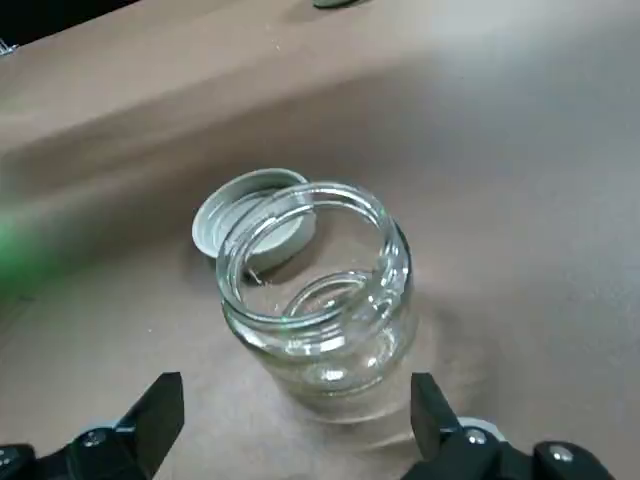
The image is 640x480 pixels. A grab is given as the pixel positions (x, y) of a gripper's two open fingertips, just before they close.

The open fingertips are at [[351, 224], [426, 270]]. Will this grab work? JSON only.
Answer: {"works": false, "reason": "finger_hits_object"}

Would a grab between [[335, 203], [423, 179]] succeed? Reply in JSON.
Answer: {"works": false, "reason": "finger_hits_object"}

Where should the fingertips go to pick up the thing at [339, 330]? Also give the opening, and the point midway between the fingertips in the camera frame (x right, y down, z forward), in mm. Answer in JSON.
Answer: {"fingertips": [[211, 327], [276, 297]], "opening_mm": 40, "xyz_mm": [-43, 40, 217]}

